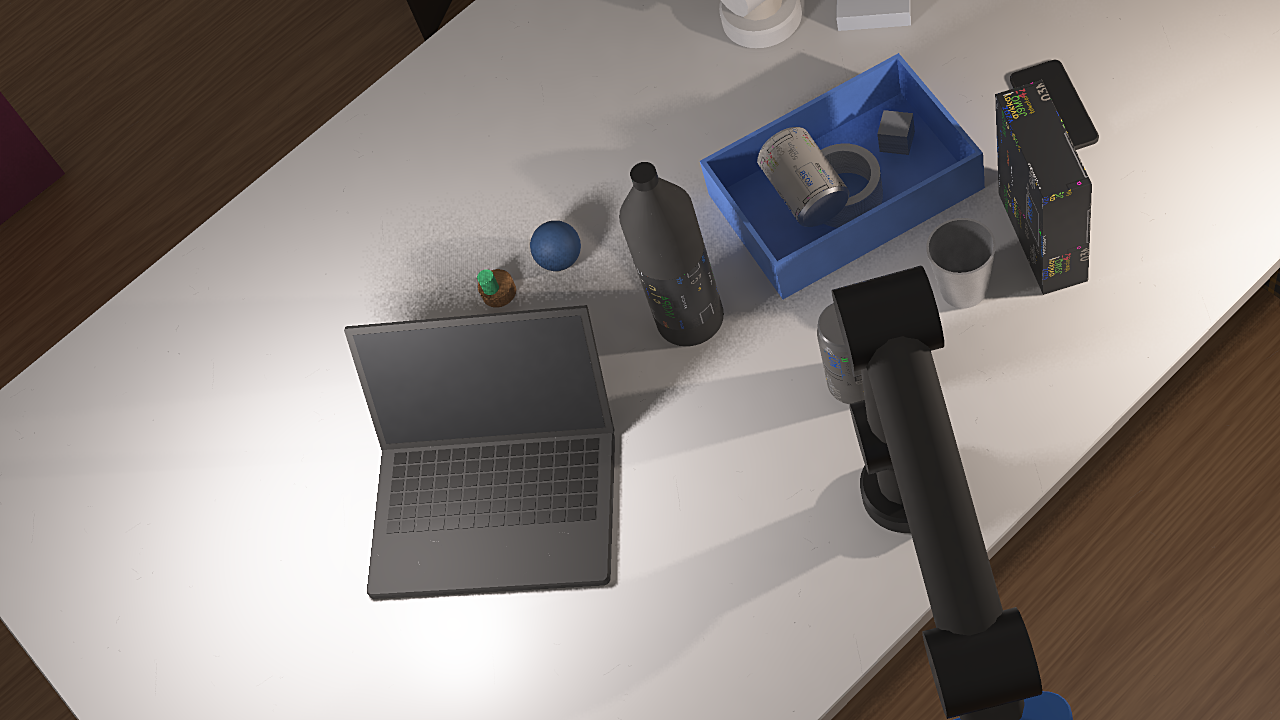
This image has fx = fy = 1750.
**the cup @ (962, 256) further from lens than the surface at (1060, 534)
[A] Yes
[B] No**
B

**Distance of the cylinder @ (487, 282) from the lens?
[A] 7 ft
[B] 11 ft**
A

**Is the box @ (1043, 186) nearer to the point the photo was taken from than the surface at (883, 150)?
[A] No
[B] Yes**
B

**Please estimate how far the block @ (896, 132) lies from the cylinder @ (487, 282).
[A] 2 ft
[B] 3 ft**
A

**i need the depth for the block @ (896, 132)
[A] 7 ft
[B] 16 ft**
A

